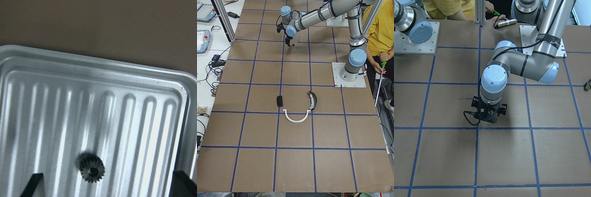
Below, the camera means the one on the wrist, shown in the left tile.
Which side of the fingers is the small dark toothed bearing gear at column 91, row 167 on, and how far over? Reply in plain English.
Taken left-right from the claw, the small dark toothed bearing gear at column 91, row 167 is located 0.012 m left.
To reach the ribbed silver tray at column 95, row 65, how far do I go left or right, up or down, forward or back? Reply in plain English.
To touch the ribbed silver tray at column 95, row 65, the robot must shift its gripper 0.009 m left, 0.085 m up and 0.032 m forward.
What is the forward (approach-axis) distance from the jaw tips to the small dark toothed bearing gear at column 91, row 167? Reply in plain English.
Depth-wise, along the approach, the small dark toothed bearing gear at column 91, row 167 lies in front of the fingers by 0.024 m.
